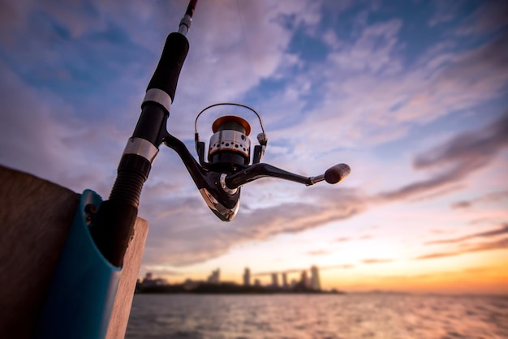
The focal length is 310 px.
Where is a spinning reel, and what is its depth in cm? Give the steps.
Location: (235, 162)
Opposite edges: (162, 141), (342, 178)
Apparent size = √((342 − 162)² + (178 − 141)²) = 184 px
Actual size ≈ 19.7 cm
Distance = focal length × actual size ÷ apparent size = 310 × 19.7 ÷ 184 = 33.2 cm
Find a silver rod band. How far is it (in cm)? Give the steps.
Location: (141, 148)
Opposite edges: (127, 143), (157, 152)
Apparent size = √((157 − 127)² + (152 − 143)²) = 31 px
Actual size ≈ 2.4 cm
Distance = focal length × actual size ÷ apparent size = 310 × 2.4 ÷ 31 = 24.0 cm
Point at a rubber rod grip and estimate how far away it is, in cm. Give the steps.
Location: (170, 64)
Opposite edges: (161, 89), (180, 34)
Apparent size = √((180 − 161)² + (89 − 34)²) = 58 px
Actual size ≈ 5.4 cm
Distance = focal length × actual size ÷ apparent size = 310 × 5.4 ÷ 58 = 28.9 cm
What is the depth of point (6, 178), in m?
0.162
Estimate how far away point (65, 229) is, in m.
0.181
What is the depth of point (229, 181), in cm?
31.7
